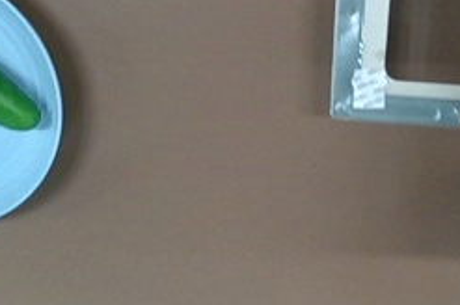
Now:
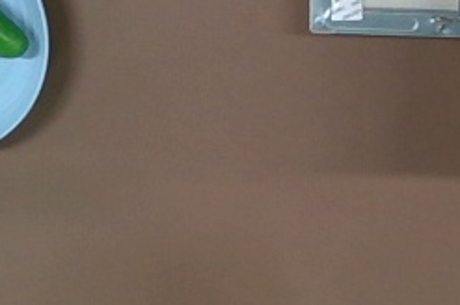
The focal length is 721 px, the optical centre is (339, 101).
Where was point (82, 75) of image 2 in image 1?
[94, 148]
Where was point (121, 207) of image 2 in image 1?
[128, 280]
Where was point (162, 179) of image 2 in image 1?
[171, 254]
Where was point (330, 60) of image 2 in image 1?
[347, 141]
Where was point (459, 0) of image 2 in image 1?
out of view
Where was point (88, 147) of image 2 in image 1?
[97, 220]
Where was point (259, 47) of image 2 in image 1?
[276, 126]
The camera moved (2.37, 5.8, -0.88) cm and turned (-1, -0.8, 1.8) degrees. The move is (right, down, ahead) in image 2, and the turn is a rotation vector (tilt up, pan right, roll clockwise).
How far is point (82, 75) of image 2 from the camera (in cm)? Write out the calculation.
Match in image 1: (94, 148)
Lens distortion: small
With the camera's turn undone = (94, 148) rotated by (1, 0.8, -1.8) degrees = (107, 143)
Shift in y = 143 - 75 = 68 px
Pixels from centre = 143 - 101 = 42 px
Depth = (focal length × move down - pixels from centre × move ahead) / shift = (721 × 5.8 - 42 × (-0.88)) / 68 = (4181.8 - (-36.96)) / 68 = 4218.76 / 68 = 62.0 cm
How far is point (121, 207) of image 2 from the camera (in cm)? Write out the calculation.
Match in image 1: (128, 280)
Lens distortion: small
With the camera's turn undone = (128, 280) rotated by (1, 0.8, -1.8) degrees = (145, 272)
Shift in y = 272 - 207 = 65 px
Pixels from centre = 272 - 101 = 171 px
Depth = (focal length × move down - pixels from centre × move ahead) / shift = (721 × 5.8 - 171 × (-0.88)) / 65 = (4181.8 - (-150.48)) / 65 = 4332.28 / 65 = 66.7 cm
